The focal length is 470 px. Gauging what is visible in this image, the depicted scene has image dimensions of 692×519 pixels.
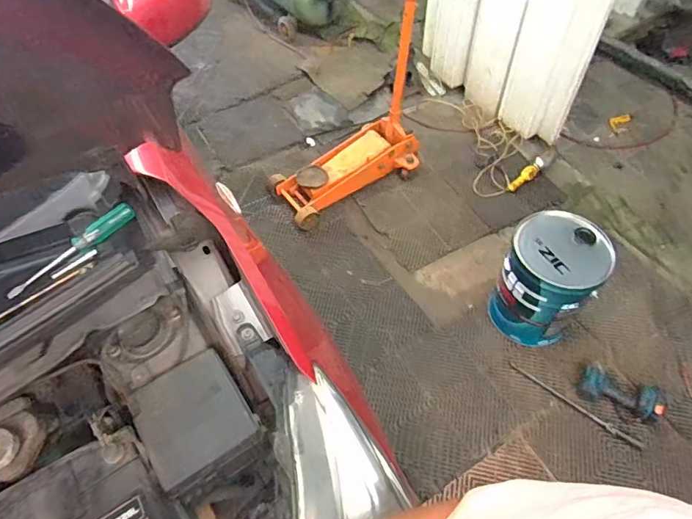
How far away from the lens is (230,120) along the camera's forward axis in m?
2.396

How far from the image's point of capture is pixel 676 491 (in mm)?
1289

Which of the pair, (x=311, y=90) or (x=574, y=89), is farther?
(x=311, y=90)

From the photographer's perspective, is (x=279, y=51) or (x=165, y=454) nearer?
(x=165, y=454)

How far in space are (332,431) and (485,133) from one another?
1858 mm

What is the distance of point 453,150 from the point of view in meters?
2.131

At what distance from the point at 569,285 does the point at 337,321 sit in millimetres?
762

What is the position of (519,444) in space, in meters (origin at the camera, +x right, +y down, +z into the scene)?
(0.525, 0.560, 1.398)

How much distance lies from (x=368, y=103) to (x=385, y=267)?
1050 millimetres

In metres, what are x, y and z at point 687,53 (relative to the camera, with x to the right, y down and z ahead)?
(1.661, -1.002, 2.252)

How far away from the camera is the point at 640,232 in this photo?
1.839m

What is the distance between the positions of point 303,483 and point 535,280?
97.6cm

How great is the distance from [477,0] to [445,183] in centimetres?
82.7

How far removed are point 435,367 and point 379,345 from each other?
0.203 m

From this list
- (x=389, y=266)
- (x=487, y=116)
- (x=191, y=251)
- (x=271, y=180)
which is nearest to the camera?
(x=191, y=251)

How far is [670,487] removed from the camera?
4.259 feet

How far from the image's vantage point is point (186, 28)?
3.187 feet

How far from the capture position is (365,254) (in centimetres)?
182.9

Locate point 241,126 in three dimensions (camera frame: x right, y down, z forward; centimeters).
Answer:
(-52.3, -66.4, 238.0)

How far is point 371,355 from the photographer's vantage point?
1598 mm

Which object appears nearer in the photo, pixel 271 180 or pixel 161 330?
pixel 161 330

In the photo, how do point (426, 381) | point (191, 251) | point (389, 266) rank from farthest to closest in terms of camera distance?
point (389, 266), point (426, 381), point (191, 251)

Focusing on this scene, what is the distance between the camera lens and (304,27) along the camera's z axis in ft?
8.393
